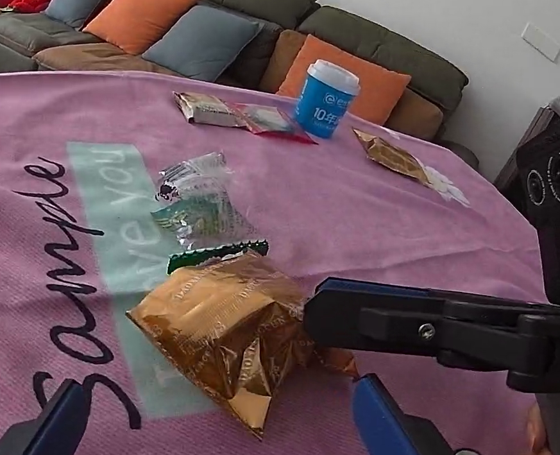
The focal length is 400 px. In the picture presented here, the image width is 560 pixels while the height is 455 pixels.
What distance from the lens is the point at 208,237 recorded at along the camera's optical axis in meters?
0.197

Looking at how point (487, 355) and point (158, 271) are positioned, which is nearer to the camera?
point (487, 355)

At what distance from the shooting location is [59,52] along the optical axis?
1.279 m

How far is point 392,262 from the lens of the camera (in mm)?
274

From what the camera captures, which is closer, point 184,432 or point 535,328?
point 535,328

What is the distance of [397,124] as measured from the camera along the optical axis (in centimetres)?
131.9

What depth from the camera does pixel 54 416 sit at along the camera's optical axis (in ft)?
0.252

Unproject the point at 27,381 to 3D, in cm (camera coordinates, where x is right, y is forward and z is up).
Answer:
(-8.5, 10.7, -5.1)

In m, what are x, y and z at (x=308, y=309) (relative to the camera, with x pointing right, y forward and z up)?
(0.009, 0.123, -0.026)

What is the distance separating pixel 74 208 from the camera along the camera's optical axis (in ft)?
0.610

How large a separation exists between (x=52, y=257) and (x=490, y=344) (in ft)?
0.556

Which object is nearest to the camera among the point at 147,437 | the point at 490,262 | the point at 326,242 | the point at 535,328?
the point at 535,328

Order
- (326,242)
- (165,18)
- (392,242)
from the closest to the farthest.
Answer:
(326,242) → (392,242) → (165,18)

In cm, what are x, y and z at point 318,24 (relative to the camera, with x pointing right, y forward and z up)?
(18.3, 148.0, 83.9)

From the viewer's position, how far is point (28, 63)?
1.338m

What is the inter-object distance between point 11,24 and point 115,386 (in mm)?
2065

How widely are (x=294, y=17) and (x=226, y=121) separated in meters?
1.436

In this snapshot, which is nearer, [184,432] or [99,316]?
[184,432]

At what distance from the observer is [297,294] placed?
172 millimetres

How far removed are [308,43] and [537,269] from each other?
1.216 meters

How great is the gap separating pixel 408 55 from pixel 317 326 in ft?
5.005

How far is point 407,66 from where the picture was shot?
1371mm

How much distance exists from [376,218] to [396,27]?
1.523 m
